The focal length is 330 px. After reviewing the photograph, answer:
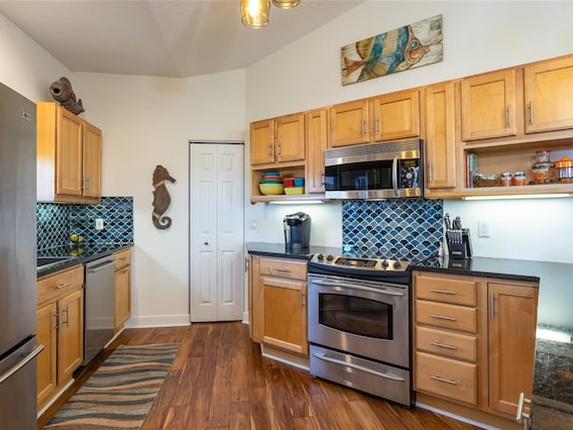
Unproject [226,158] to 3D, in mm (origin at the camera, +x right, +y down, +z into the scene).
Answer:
(-706, -661, 3931)

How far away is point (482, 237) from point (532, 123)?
0.85 meters

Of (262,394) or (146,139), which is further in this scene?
(146,139)

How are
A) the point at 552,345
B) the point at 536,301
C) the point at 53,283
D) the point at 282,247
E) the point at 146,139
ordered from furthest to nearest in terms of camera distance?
the point at 146,139 > the point at 282,247 > the point at 53,283 > the point at 536,301 > the point at 552,345

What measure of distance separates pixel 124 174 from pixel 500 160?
365 cm

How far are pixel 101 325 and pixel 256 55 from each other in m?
3.06

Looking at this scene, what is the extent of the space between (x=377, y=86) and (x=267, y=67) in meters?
1.38

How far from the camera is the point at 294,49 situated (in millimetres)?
3477

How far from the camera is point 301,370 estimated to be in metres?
2.72

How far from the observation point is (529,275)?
179 cm

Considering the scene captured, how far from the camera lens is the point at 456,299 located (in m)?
1.99

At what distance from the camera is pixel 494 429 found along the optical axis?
6.40 feet

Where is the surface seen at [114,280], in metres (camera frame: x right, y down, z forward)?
(-1.63, 0.62, 3.18)

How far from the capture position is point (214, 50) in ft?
11.1

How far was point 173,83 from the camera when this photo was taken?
154 inches

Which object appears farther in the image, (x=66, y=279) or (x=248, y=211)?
(x=248, y=211)

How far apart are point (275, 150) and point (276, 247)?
0.93 metres

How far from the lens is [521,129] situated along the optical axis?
2057 millimetres

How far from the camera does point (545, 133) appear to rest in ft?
6.53

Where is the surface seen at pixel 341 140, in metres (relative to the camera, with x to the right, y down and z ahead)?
(0.47, -0.63, 2.80)

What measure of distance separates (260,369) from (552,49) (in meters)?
3.11

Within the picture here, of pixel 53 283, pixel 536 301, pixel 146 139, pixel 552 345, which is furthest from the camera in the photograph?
pixel 146 139

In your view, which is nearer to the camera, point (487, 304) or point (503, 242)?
point (487, 304)
